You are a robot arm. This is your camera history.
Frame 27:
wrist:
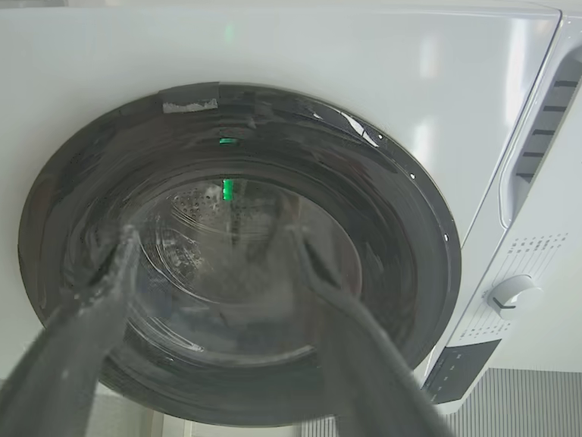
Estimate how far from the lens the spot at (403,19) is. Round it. 12 inches.
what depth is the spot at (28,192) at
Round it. 14 inches.
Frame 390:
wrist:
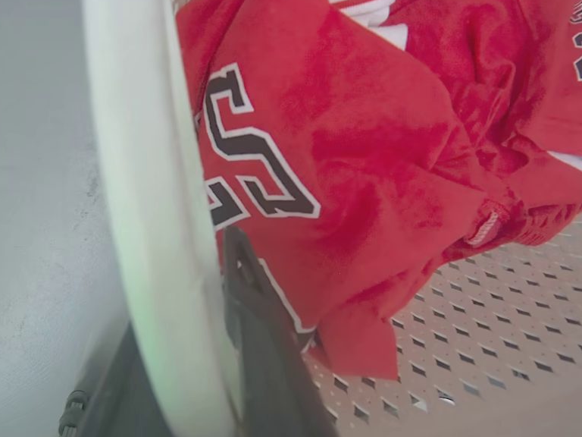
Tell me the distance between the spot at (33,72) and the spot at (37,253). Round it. 8 inches.
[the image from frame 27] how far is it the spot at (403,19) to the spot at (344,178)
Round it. 5 inches.
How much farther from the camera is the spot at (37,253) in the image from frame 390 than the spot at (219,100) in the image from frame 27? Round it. 2 inches.
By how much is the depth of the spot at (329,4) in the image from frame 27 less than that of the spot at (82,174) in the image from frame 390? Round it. 2 inches.
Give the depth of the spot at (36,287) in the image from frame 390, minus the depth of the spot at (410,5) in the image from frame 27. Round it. 2 inches.
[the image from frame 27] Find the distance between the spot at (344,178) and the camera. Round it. 14 inches.
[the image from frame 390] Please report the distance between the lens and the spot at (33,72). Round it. 13 inches.
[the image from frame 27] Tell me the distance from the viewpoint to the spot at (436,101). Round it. 14 inches.
